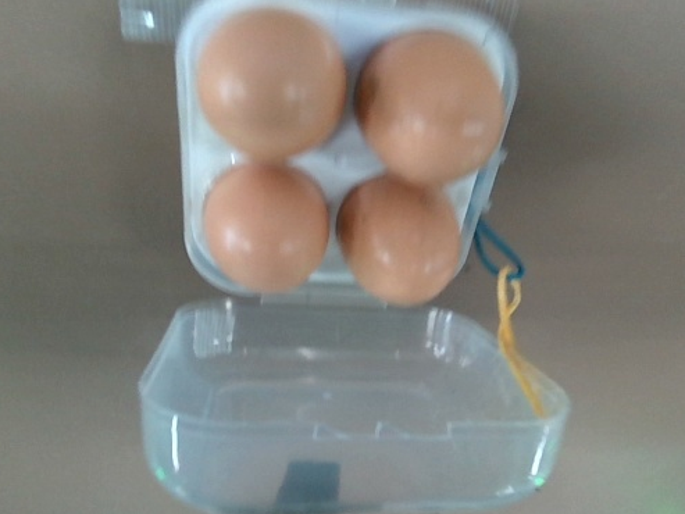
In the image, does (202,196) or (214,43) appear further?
(202,196)

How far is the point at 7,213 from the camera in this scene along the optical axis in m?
0.216

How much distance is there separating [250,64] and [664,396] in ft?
1.060

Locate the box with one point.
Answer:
(185, 161)

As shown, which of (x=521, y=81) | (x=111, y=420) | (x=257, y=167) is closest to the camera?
(x=257, y=167)

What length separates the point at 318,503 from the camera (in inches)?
5.18

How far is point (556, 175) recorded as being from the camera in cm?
23.6

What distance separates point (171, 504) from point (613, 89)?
32.5 cm

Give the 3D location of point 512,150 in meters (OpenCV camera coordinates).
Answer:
(0.071, -0.044, 0.226)

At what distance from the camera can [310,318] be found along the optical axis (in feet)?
0.790

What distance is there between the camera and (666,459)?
1.208ft

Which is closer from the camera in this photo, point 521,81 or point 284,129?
point 284,129

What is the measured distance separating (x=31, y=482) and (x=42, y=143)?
0.674 feet

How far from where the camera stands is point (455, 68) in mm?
156

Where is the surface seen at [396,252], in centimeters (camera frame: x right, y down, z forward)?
(1.8, -0.1, 17.8)

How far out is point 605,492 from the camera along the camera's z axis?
381mm

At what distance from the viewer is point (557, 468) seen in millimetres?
357

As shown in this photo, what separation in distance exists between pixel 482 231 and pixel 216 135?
12.7 cm
